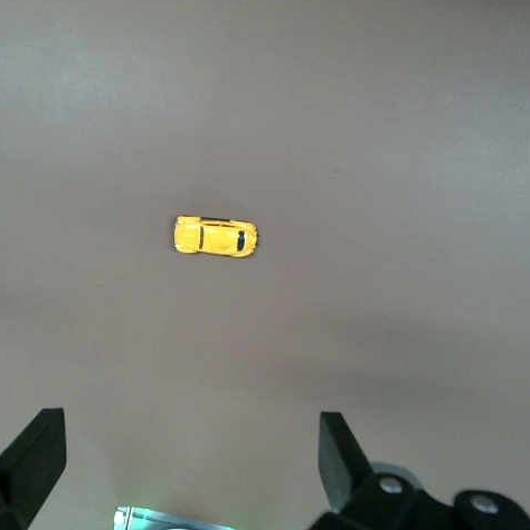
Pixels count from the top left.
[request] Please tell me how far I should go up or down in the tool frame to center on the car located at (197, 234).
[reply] Up by 5.1cm.
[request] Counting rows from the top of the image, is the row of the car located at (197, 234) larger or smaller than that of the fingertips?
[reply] Smaller.
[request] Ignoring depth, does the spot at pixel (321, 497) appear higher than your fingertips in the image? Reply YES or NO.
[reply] NO.
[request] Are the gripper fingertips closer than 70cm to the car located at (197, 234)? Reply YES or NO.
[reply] YES.
